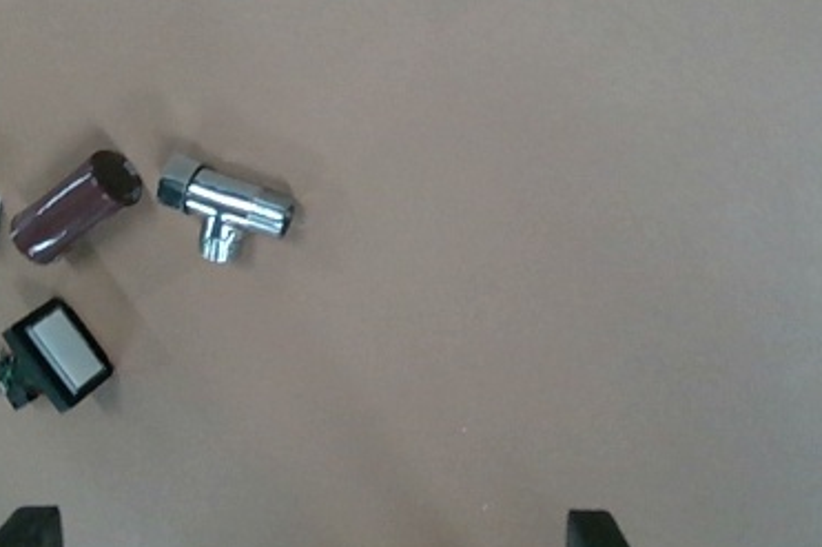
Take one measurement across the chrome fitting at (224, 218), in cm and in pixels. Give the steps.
Physical size ≈ 5.4 cm
Opposite edges: (158, 193), (272, 236)
Apparent size = √((272 − 158)² + (236 − 193)²) = 122 px
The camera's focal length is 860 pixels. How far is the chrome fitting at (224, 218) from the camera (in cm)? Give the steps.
Depth = focal length × physical size ÷ apparent size = 860 × 5.4 ÷ 122 = 38.1 cm
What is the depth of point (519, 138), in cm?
34.5
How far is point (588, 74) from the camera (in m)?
0.329
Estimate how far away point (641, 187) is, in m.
0.338
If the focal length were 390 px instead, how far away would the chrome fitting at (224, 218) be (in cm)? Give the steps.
Depth = focal length × physical size ÷ apparent size = 390 × 5.4 ÷ 122 = 17.3 cm
